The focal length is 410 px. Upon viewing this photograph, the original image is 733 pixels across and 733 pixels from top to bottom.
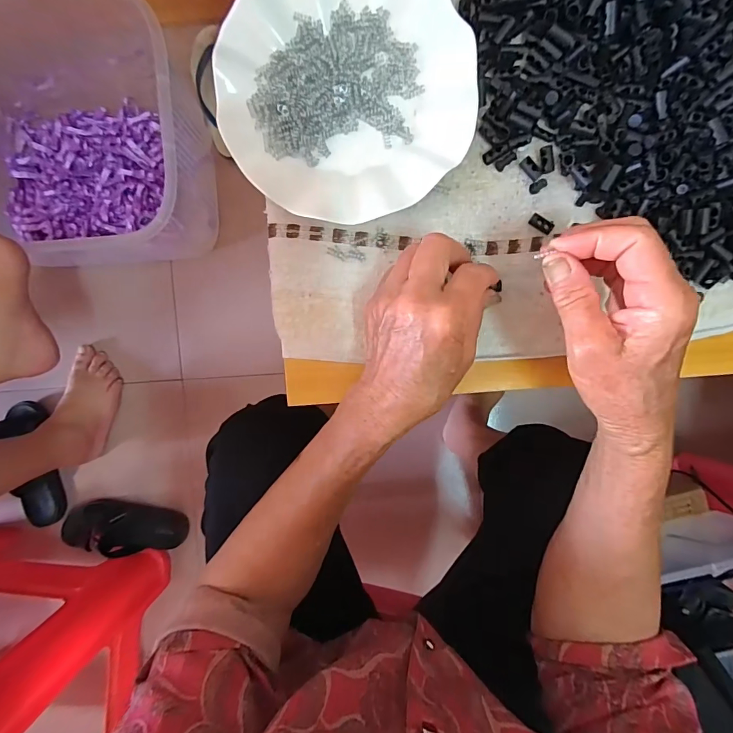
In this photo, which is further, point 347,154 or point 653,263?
point 347,154

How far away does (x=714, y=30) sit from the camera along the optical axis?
0.875ft

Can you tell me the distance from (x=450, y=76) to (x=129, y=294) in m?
0.748

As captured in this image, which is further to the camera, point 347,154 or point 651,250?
point 347,154

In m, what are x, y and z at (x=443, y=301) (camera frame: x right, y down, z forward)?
(0.047, -0.040, 0.251)

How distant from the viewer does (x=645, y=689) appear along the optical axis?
0.286 meters

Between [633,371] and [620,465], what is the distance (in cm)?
7.3

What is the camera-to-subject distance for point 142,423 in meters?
0.857

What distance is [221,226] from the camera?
80.3cm

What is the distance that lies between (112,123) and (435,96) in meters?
0.742

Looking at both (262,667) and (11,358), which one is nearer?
(262,667)

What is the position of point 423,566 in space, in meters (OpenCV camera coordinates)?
(0.117, 0.408, 0.835)

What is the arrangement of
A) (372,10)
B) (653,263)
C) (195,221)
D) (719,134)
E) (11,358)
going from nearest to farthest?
(653,263) < (719,134) < (372,10) < (11,358) < (195,221)

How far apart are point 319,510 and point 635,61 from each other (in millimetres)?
389

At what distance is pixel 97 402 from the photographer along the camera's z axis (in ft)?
2.593

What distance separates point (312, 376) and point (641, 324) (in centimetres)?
22.2

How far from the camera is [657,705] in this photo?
27.8cm

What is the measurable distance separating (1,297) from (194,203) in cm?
36.7

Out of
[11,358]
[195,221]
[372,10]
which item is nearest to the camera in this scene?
[372,10]

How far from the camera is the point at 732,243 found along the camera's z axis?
29.4 cm

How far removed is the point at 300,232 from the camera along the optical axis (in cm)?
32.3

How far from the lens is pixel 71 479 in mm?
867

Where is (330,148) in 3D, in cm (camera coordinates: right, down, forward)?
(-2.8, -16.7, 31.2)
